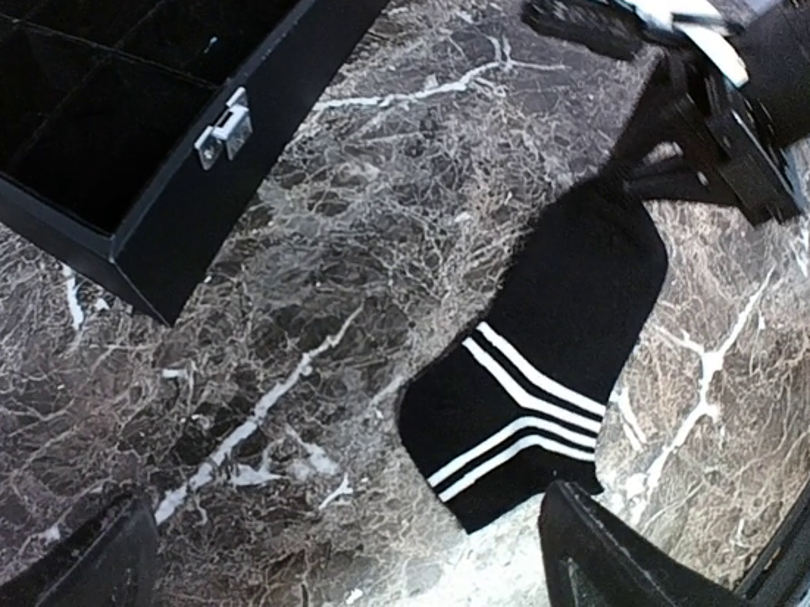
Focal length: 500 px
Operator: If this photo were printed and then turned round through a full circle, which side would the case latch at (230,133) be on, left or right?
1. left
2. right
Robot: 1
Operator: If horizontal pixel positions are counted from the image's right edge, is the case latch at (230,133)'s value smaller or larger than the gripper's?
1. larger
2. smaller
Robot: 1
